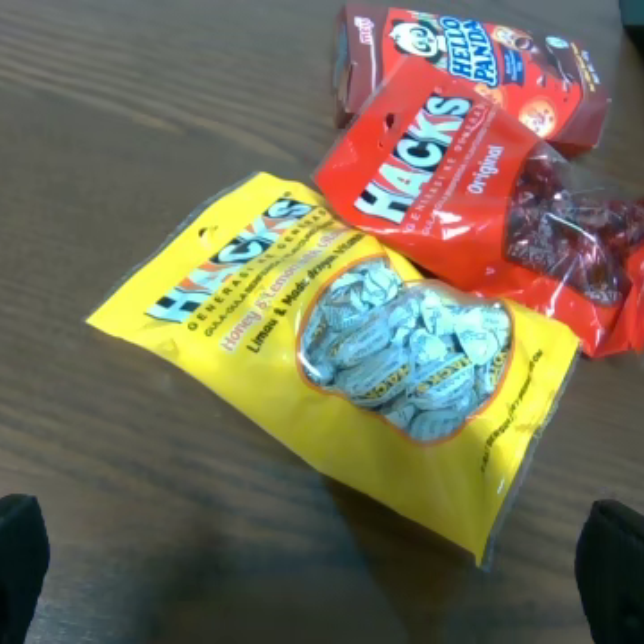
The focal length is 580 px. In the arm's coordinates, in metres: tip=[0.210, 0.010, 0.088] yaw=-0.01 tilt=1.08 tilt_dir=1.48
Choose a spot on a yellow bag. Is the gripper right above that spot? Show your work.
Yellow bag: at (398, 376)
Where the gripper would land: (250, 621)
Offset right in the picture: about 0.040 m
Offset up in the picture: about 0.067 m
Picture right, in the arm's axes = (cos(yaw), sin(yaw)) = (cos(-0.01), sin(-0.01)) = (1.000, -0.010)
Picture up, in the arm's axes = (-sin(yaw), cos(yaw)) = (0.010, 1.000)
Move = offset right * picture right + offset up * picture up = 0.040 * (1.000, -0.010) + 0.067 * (0.010, 1.000) = (0.041, 0.067) m
Goal = tip + move = (0.210, 0.010) + (0.041, 0.067) = (0.251, 0.077) m
Distance to move = sqrt(0.041^2 + 0.067^2) = 0.079 m
Lined up (within 0.02 m)? 0.079 >= 0.02, so no
